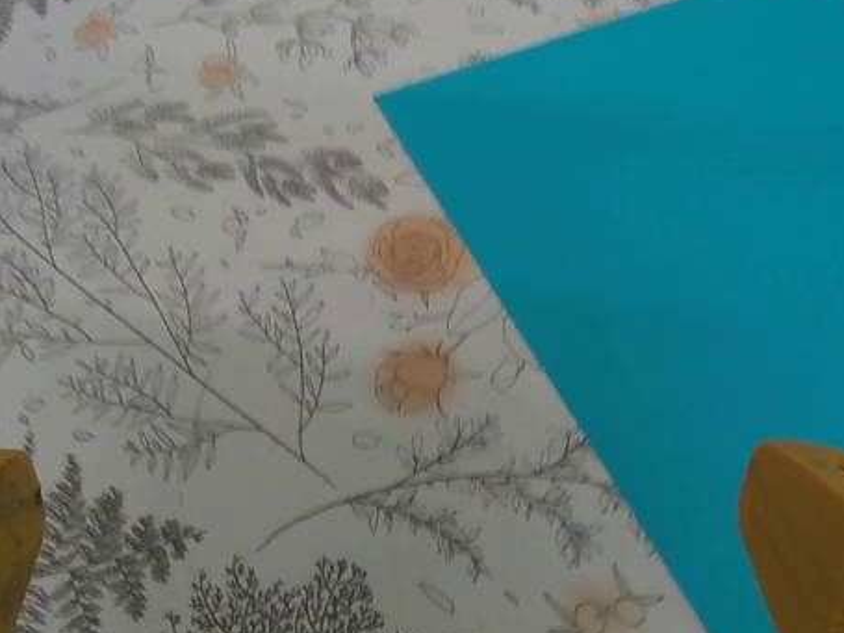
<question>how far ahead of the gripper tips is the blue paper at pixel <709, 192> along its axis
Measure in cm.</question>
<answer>Approximately 14.2 cm</answer>
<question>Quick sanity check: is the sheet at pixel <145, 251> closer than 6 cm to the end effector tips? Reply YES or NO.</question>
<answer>NO</answer>
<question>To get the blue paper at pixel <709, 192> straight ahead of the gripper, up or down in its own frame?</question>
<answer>Down</answer>
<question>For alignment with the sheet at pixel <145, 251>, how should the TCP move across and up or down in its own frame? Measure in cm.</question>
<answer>Left: 7.2 cm, down: 3.4 cm</answer>
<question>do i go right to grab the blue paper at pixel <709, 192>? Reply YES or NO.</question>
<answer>YES</answer>
